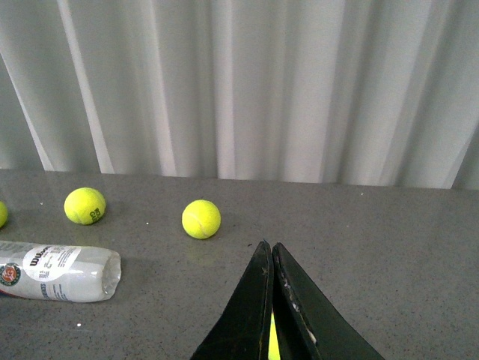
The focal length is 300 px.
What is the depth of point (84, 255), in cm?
39.3
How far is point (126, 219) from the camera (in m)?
0.580
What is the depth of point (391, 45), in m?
0.567
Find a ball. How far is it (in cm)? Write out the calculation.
Pixel: (202, 217)
Edges: (201, 199), (201, 238)
Size in pixels = 238 - 199 = 39 px
Actual size: about 6.7 cm
Distance from the camera = focal length * actual size / size in pixels = 300 * 6.7 / 39 = 51.5 cm
